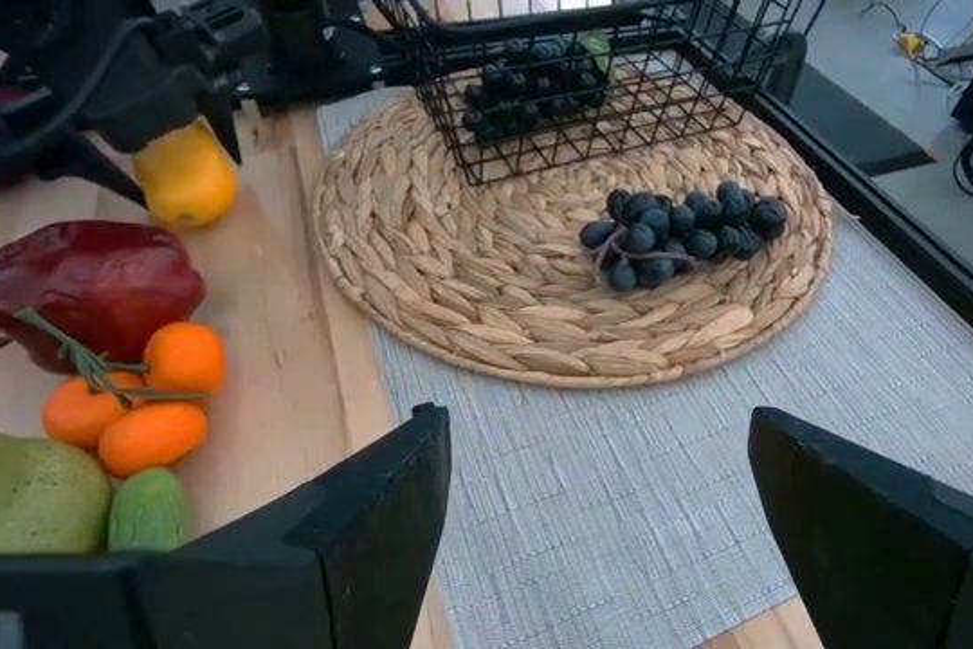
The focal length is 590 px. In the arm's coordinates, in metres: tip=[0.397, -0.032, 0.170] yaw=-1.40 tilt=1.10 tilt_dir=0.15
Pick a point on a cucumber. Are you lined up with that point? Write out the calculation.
Cucumber: pixel (148, 507)
Going straight down, the gripper lands: below the picture
Error right in the picture: about -0.175 m
Error up in the picture: about 0.046 m
Picture right, in the arm's axes = (cos(yaw), sin(yaw)) = (cos(-1.40), sin(-1.40)) = (0.170, -0.985)
Picture up, in the arm's axes = (-sin(yaw), cos(yaw)) = (0.985, 0.170)
Move = error right * picture right + error up * picture up = -0.175 * (0.170, -0.985) + 0.046 * (0.985, 0.170) = (0.016, 0.180) m
Goal = tip + move = (0.397, -0.032) + (0.016, 0.180) = (0.413, 0.148) m
Distance to move = sqrt(0.016^2 + 0.180^2) = 0.181 m
Lined up (within 0.02 m)? 0.181 >= 0.02, so no
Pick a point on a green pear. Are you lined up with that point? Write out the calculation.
Green pear: pixel (44, 480)
Going straight down, the gripper lands: below the picture
Error right in the picture: about -0.205 m
Error up in the picture: about 0.048 m
Picture right, in the arm's axes = (cos(yaw), sin(yaw)) = (cos(-1.40), sin(-1.40)) = (0.170, -0.985)
Picture up, in the arm's axes = (-sin(yaw), cos(yaw)) = (0.985, 0.170)
Move = error right * picture right + error up * picture up = -0.205 * (0.170, -0.985) + 0.048 * (0.985, 0.170) = (0.012, 0.210) m
Goal = tip + move = (0.397, -0.032) + (0.012, 0.210) = (0.409, 0.178) m
Distance to move = sqrt(0.012^2 + 0.210^2) = 0.210 m
Lined up (within 0.02 m)? 0.210 >= 0.02, so no
